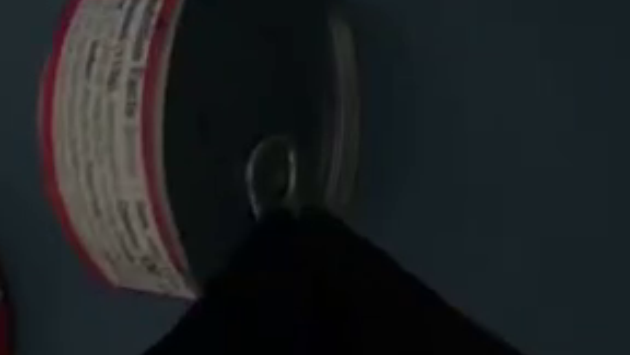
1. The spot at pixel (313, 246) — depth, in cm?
The spot at pixel (313, 246) sits about 8.8 cm away.
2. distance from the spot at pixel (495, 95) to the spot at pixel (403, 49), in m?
Around 0.026 m.
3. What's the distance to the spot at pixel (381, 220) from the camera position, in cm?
19.6 cm.
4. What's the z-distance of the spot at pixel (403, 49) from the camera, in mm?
It's about 188 mm away.
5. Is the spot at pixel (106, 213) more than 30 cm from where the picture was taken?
no
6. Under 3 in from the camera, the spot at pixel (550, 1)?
no
